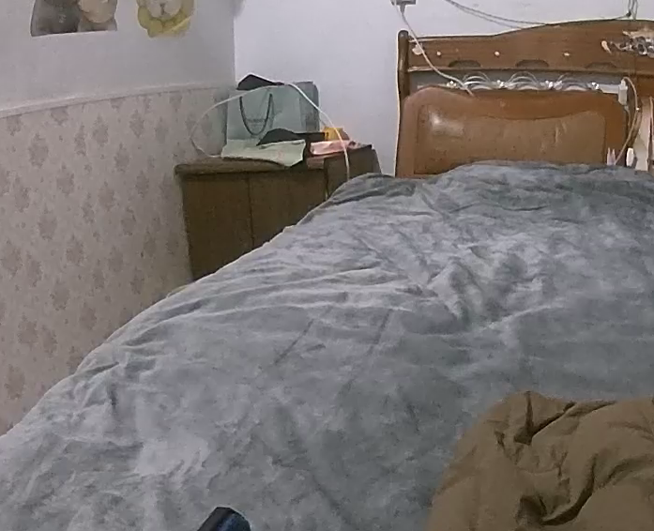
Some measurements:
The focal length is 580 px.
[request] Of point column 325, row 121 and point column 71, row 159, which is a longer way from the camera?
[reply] point column 325, row 121
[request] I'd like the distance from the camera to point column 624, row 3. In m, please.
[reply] 1.73 m
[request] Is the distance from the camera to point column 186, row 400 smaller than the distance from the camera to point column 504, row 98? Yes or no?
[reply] yes
